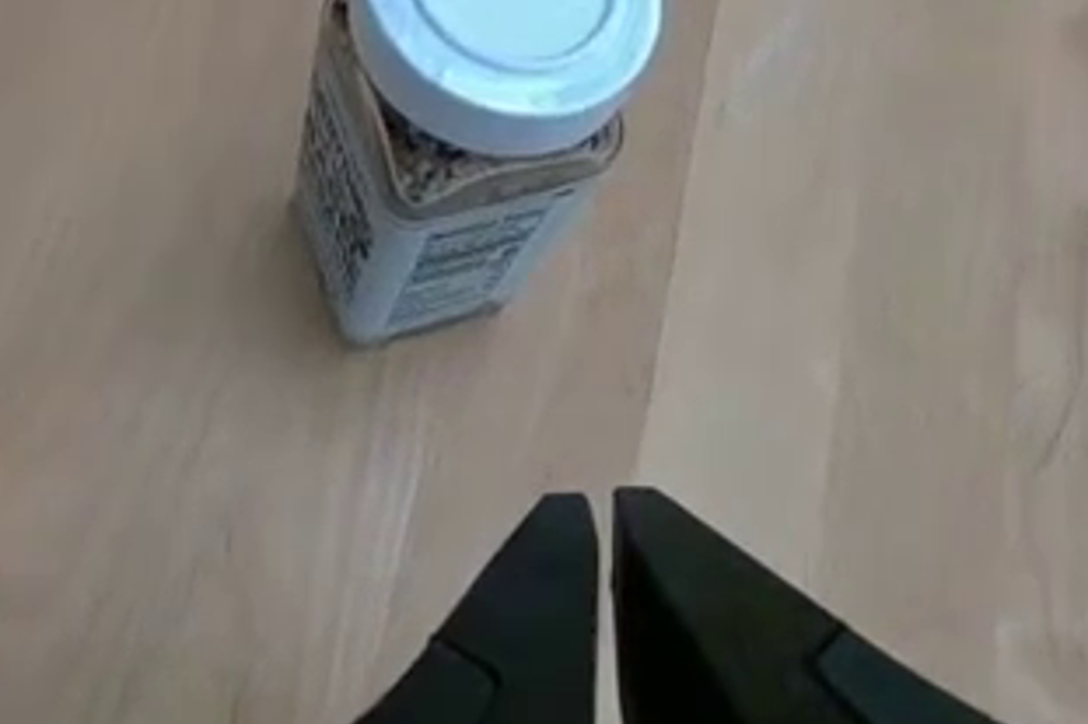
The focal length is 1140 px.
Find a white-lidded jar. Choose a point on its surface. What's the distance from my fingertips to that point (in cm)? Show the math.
Where the fingertips would meet: at (588, 543), depth ≈ 10.9 cm
White-lidded jar: at (491, 12), depth ≈ 15.9 cm
Forward = object depth - fingertip depth = 15.9 - 10.9 = 5.0 cm
Right of the fingertips ≈ -0.9 cm
Down from the fingertips ≈ -6.6 cm
Distance = √(forward² + right² + down²) = √(5.0² + (-0.9)² + (-6.6)²) = 8.3 cm
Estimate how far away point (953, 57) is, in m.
0.315
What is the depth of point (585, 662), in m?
0.072
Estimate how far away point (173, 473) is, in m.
0.235
